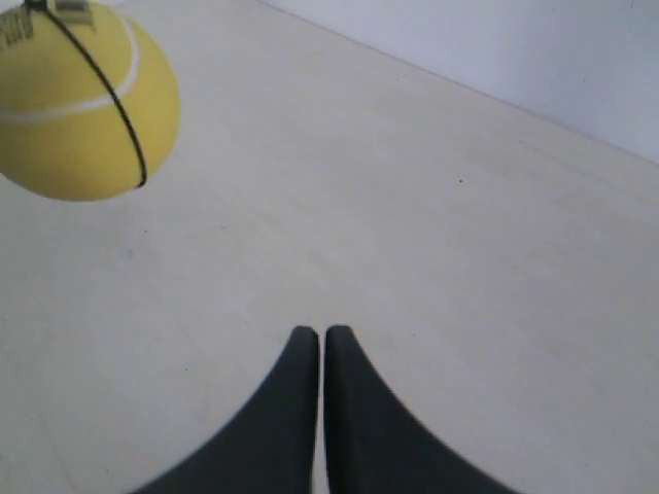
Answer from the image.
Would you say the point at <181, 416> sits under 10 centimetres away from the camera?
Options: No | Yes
No
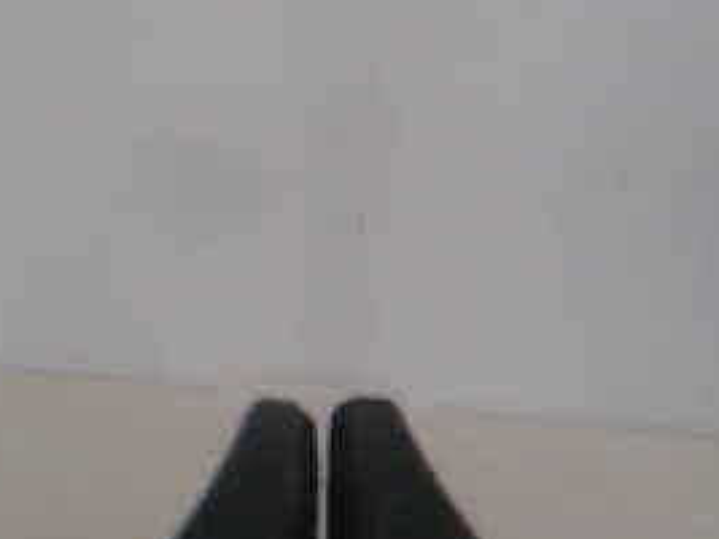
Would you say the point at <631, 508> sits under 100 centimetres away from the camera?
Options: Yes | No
Yes
